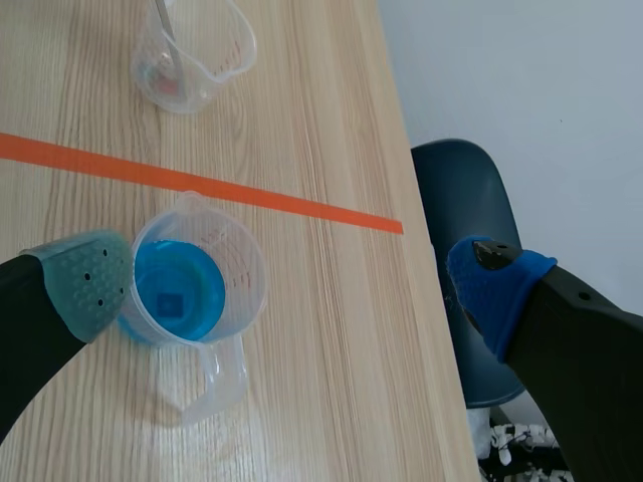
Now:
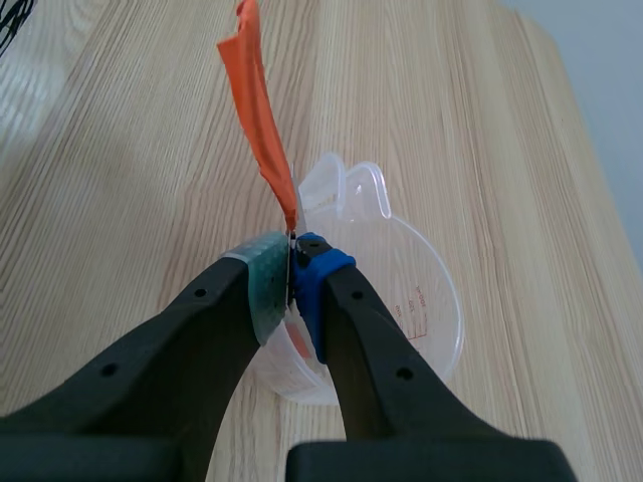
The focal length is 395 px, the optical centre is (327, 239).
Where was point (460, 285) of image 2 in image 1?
[275, 80]
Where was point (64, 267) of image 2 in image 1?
out of view
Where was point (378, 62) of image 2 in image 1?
out of view
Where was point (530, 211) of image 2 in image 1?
[328, 49]
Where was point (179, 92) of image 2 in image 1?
out of view
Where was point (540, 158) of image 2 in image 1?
[340, 17]
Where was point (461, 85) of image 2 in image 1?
out of view
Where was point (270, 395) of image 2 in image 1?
[152, 108]
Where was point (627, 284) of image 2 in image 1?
[389, 107]
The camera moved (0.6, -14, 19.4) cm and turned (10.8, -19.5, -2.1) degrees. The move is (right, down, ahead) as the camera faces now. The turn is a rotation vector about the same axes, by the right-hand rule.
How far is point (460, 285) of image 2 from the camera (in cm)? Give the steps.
Match in image 1: (275, 80)
Lens distortion: small
Without the rotation = (275, 80) rotated by (-10.8, 19.5, 2.1) degrees = (415, 161)
Shift in y = 161 - 285 = -124 px
Pixels from centre = 161 - 239 = -78 px
Depth = (focal length * move down - pixels from centre * move ahead) / shift = (395 * (-14) - (-78) * 19.4) / (-124) = (-5530 - (-1513.2)) / (-124) = -4016.8 / (-124) = 32.4 cm
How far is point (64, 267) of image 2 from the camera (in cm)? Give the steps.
Match in image 1: out of view, so can't triangulate
Depth by eye ≈ 20.7 cm
